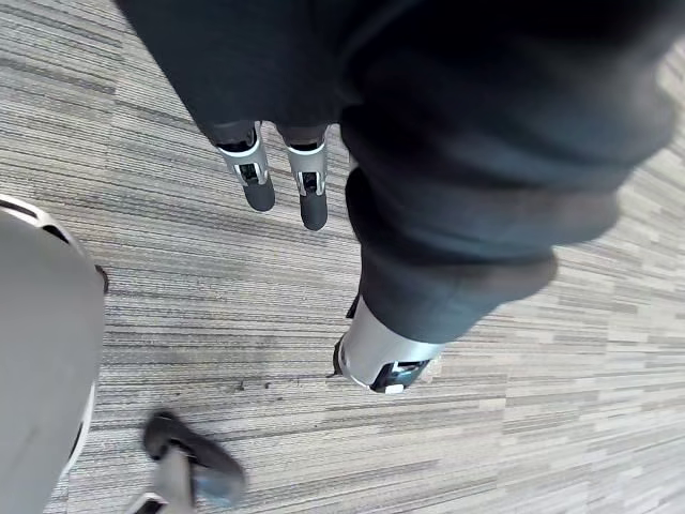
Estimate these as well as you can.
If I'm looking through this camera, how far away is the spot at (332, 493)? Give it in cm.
Estimated at 70.4 cm.
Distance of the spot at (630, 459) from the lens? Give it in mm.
Somewhere near 1274 mm.
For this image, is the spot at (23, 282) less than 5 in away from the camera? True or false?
false
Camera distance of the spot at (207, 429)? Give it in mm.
That's 582 mm.
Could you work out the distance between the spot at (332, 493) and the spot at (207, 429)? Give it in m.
About 0.314 m, straight-line.
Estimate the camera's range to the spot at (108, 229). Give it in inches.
I'd say 19.5 in.
